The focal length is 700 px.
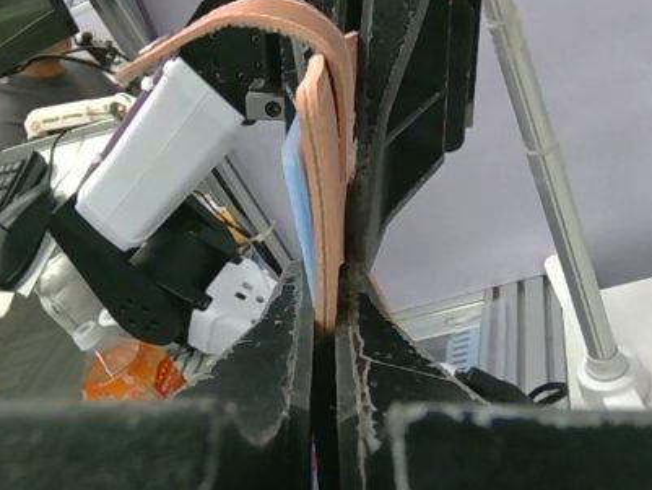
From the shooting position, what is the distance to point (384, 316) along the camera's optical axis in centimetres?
11.1

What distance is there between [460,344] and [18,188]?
482 mm

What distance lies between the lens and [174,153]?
409mm

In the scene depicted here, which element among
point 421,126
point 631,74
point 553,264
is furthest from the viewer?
point 553,264

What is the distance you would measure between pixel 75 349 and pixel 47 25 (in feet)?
9.48

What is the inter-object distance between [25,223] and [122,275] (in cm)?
16.7

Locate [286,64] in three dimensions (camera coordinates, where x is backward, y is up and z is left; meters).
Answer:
(-0.221, 0.058, 0.012)

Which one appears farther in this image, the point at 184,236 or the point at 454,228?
the point at 454,228

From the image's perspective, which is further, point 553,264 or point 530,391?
point 553,264

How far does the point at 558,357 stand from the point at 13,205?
527mm

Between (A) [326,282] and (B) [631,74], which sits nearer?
(A) [326,282]

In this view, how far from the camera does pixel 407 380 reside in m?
0.09

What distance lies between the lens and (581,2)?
611 millimetres

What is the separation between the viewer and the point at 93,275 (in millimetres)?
500

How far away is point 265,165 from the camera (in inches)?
31.28

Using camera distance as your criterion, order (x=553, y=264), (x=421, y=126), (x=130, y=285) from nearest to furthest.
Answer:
(x=421, y=126) < (x=130, y=285) < (x=553, y=264)

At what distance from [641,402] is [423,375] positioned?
577mm

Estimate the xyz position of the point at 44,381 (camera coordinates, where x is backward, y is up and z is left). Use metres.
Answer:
(-3.146, -0.596, 1.235)

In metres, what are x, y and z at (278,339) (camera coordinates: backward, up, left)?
(-0.100, -0.013, 0.007)

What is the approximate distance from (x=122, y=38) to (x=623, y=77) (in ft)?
1.63

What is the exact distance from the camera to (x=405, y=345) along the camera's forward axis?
3.83 inches

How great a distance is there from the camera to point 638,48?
2.040ft

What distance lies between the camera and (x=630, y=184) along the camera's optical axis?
2.313 feet
